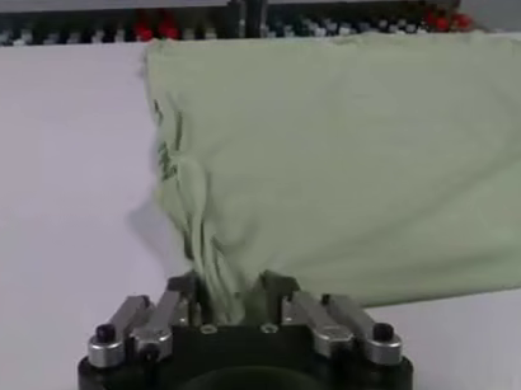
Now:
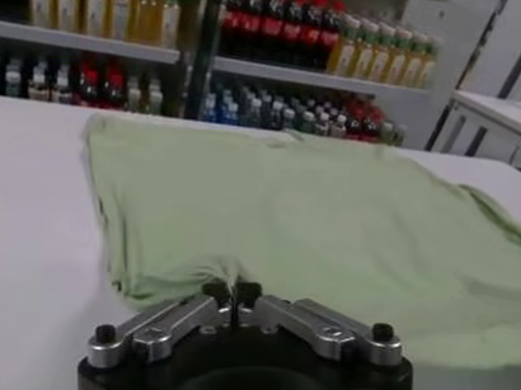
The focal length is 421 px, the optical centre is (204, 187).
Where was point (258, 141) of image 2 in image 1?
[321, 47]
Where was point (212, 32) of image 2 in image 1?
out of view
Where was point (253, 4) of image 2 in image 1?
out of view
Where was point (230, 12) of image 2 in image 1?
out of view
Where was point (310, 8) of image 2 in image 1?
out of view
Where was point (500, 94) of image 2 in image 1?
out of view
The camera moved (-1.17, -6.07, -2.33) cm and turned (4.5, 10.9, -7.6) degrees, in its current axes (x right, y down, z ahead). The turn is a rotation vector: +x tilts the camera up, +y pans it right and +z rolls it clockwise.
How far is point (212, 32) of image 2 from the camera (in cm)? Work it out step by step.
Same point in image 1: out of view, so can't triangulate
Estimated depth ≈ 118.5 cm
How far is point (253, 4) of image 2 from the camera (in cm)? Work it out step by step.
Same point in image 1: out of view, so can't triangulate
Estimated depth ≈ 128.7 cm
